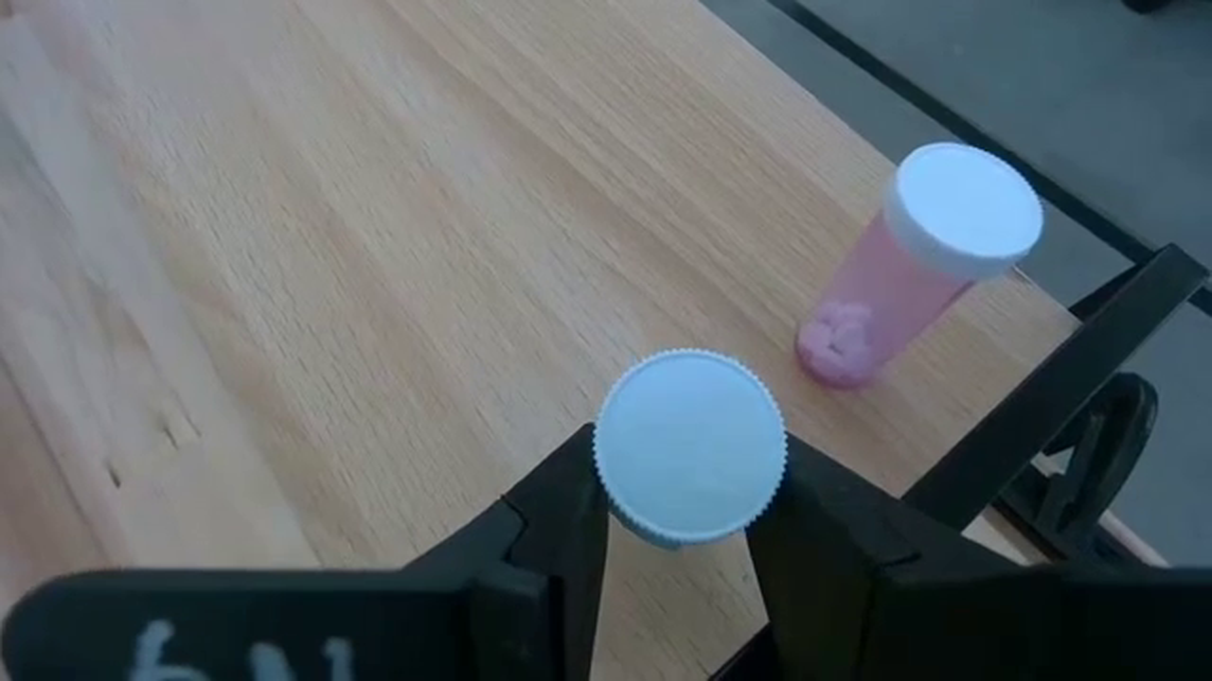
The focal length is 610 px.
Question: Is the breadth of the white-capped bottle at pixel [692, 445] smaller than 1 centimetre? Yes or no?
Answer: No.

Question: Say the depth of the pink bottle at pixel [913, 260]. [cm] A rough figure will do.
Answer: 10

